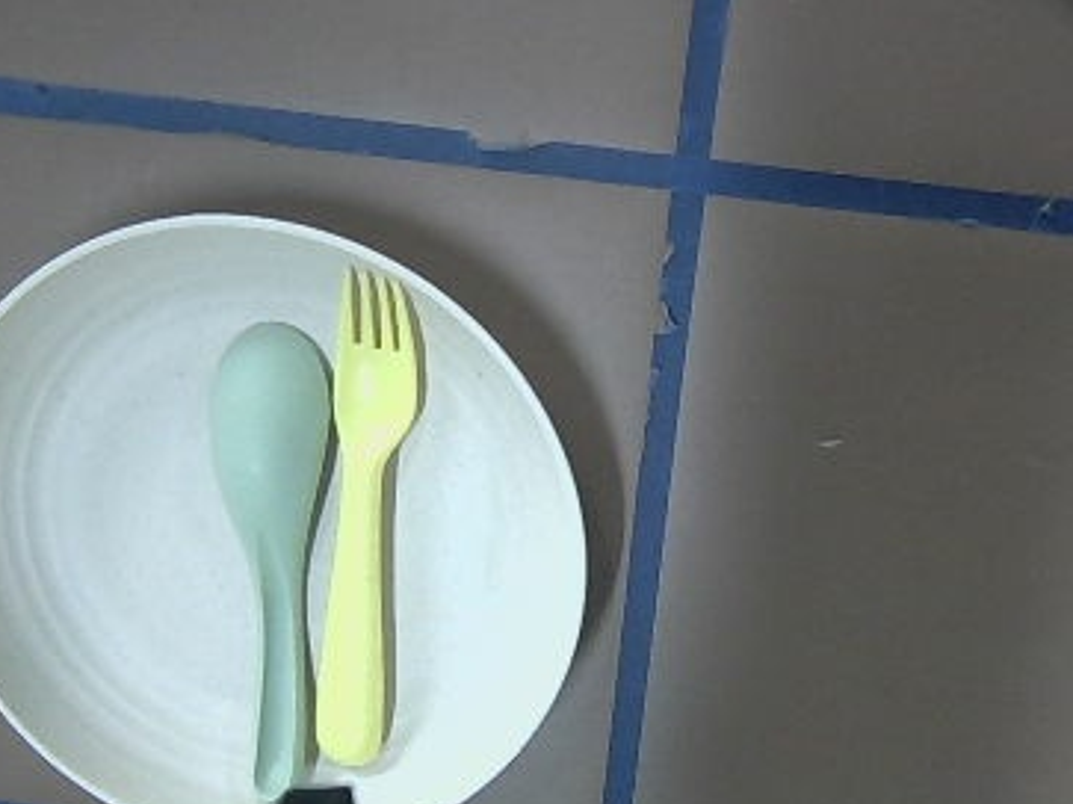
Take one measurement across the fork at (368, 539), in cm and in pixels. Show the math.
Actual size ≈ 15.1 cm
Edges: (355, 764), (384, 278)
Size in the image = sqrt((384 - 355)^2 + (764 - 278)^2) = 487 px
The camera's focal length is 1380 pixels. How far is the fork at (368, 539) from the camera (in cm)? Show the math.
Depth = focal length * actual size / size in the image = 1380 * 15.1 / 487 = 42.8 cm
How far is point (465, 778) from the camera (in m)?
0.425
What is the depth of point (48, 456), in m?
0.420
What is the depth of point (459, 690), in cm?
43.0
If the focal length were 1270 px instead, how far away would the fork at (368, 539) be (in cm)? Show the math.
Depth = focal length * actual size / size in the image = 1270 * 15.1 / 487 = 39.4 cm
